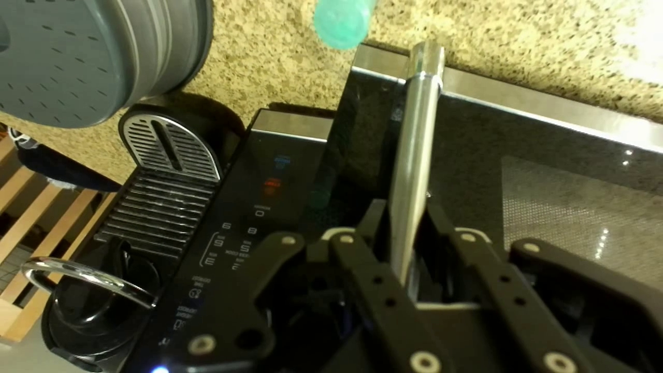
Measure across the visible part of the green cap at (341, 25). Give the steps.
Actual size ≈ 2.3 cm
Endpoints: (313, 25), (369, 25)
Size in pixels = 369 - 313 = 56 px
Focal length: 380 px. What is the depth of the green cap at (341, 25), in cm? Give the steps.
Distance = focal length * actual size / size in pixels = 380 * 2.3 / 56 = 15.6 cm
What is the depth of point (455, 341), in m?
0.086
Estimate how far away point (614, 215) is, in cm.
22.1
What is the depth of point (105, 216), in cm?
35.4
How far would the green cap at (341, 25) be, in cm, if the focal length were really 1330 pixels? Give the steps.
Distance = focal length * actual size / size in pixels = 1330 * 2.3 / 56 = 54.6 cm
